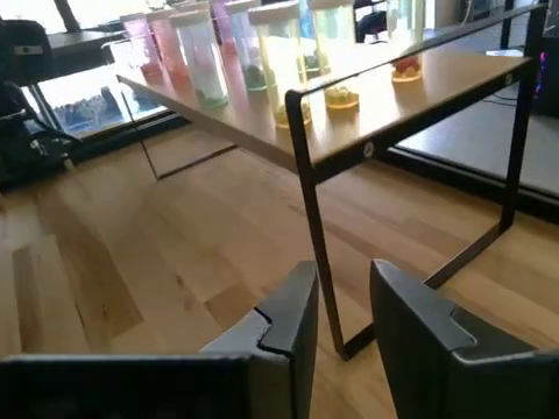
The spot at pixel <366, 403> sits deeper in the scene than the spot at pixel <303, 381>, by 0.156m.
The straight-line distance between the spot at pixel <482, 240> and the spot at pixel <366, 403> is 0.179m.
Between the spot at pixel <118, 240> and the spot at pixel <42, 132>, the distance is 0.350m.
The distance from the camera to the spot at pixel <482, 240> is 0.315m.
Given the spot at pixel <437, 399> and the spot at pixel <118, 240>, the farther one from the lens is the spot at pixel <118, 240>.
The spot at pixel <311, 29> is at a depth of 0.227m.
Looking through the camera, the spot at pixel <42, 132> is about 0.662m away.
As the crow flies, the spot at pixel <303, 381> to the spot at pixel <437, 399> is 0.024m.
